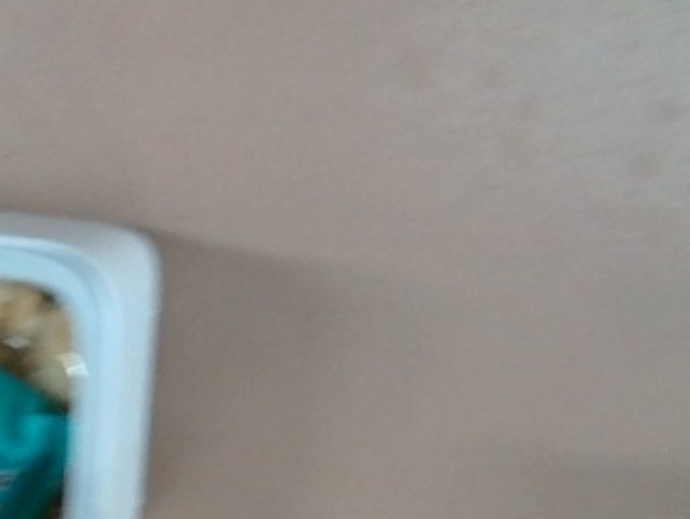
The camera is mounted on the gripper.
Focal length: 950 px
larger camera distance the point at [444, 441] or the point at [113, 500] - The point at [444, 441].
distance camera to the point at [103, 170] - 34.8 cm.
the point at [417, 189] camera range - 35.4 cm.
measured depth of the point at [245, 353] - 35.9 cm.
distance from camera to the point at [522, 290] - 36.1 cm.
the point at [664, 317] depth - 36.4 cm.
